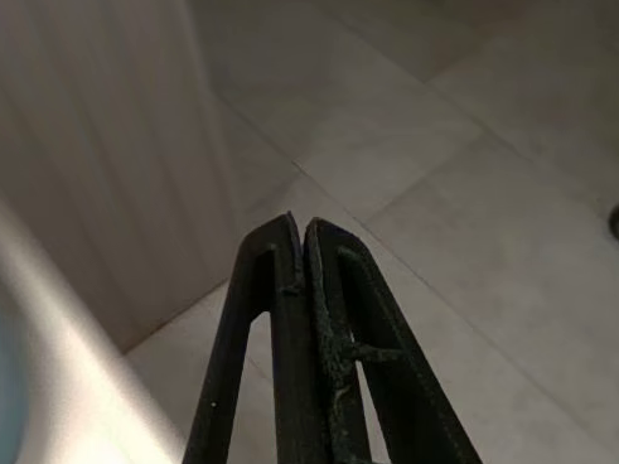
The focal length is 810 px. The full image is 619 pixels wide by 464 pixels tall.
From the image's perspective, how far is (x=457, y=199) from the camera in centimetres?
150.3

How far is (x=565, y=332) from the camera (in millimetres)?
1359

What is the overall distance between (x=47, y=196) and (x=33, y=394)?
2.249ft

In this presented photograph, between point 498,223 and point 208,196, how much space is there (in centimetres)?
51.9

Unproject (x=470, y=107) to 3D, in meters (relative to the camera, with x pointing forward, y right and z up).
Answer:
(1.607, 0.297, 0.230)

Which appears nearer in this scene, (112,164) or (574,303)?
(112,164)

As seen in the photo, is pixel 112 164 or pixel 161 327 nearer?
pixel 112 164

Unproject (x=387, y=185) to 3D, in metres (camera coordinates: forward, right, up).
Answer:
(1.528, 0.136, 0.081)

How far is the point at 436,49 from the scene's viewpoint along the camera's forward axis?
168.8 centimetres

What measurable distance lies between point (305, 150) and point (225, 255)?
299 mm

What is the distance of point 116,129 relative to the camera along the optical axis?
1.064m

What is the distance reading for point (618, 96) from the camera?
160.2 centimetres

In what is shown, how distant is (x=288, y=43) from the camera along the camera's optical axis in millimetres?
1726

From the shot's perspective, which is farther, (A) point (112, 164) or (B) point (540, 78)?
(B) point (540, 78)

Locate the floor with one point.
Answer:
(557, 440)

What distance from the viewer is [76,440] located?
1.296 feet

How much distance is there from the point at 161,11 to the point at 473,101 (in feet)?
2.596

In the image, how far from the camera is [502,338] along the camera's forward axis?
1.359m
